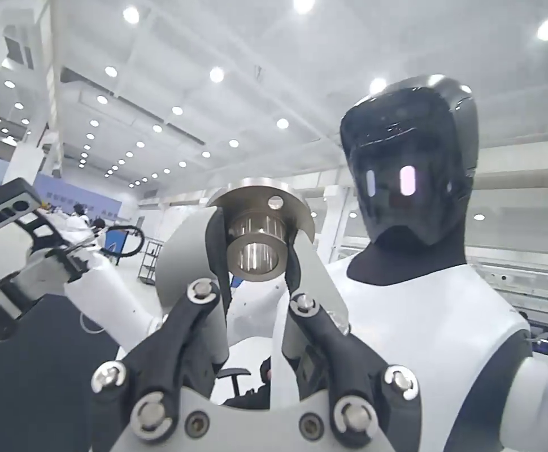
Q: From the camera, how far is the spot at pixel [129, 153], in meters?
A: 7.448 m
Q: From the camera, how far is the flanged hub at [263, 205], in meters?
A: 0.133 m
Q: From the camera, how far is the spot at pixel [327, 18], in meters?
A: 3.807 m
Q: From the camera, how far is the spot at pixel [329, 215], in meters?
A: 6.966 m
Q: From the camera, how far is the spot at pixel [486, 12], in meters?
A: 3.244 m
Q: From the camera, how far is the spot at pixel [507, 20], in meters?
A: 3.242 m
